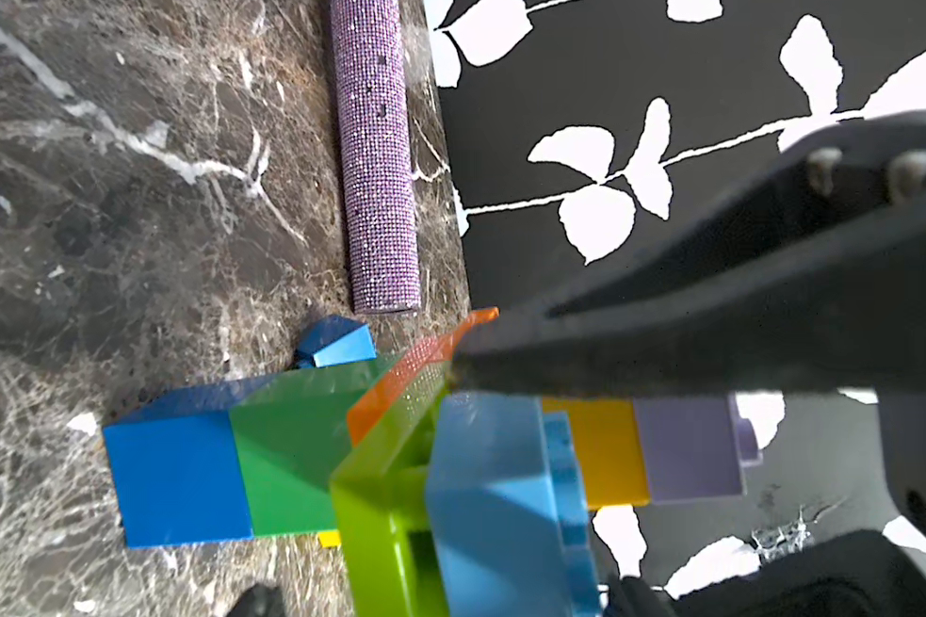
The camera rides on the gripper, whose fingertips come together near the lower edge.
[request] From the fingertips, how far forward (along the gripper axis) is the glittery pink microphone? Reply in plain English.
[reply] Depth-wise, along the approach, the glittery pink microphone lies in front of the fingers by 27.1 cm.
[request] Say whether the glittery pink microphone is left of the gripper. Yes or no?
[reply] yes
